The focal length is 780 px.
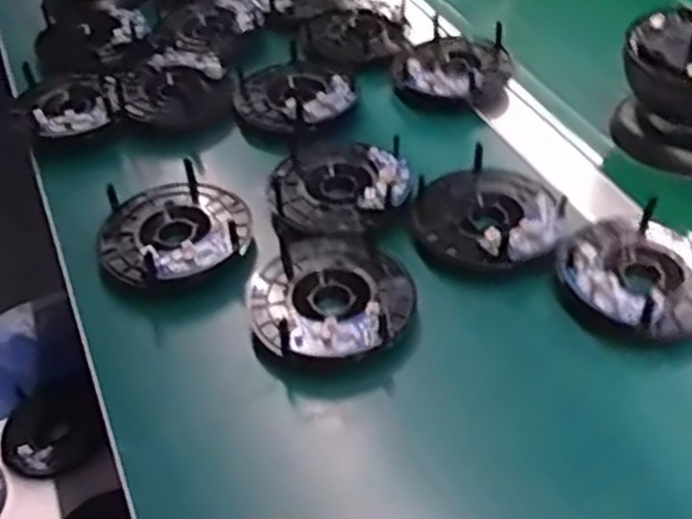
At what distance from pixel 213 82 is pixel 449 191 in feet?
0.820

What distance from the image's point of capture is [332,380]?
1.549 feet

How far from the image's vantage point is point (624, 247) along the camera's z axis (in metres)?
0.507

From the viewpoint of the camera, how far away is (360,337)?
455 mm

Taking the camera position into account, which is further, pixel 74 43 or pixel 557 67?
pixel 557 67

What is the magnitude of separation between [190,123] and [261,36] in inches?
4.77

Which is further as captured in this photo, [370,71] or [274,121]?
[370,71]

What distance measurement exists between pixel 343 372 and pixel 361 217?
11.8 cm

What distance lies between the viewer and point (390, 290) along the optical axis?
1.622 feet

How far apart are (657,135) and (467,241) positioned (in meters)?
0.222

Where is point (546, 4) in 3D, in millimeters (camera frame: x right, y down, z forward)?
(314, -400, 1234)

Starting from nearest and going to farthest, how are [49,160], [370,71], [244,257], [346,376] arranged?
[346,376] < [244,257] < [49,160] < [370,71]

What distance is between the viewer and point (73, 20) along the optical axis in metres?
0.752

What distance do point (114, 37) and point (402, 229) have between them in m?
0.352

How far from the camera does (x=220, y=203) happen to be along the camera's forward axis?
557 mm

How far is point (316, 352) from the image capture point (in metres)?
0.456

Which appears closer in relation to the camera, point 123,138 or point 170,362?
point 170,362

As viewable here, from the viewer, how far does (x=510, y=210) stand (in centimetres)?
54.8

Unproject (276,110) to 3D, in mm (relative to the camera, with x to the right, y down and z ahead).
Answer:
(-57, -121, 635)

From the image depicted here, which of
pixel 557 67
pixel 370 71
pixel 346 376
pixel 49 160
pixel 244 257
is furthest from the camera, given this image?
pixel 557 67

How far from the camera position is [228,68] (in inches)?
26.75

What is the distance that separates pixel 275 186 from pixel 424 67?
0.615 feet

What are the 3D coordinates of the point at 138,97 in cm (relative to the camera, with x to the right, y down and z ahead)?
(-17.1, -13.4, 64.7)
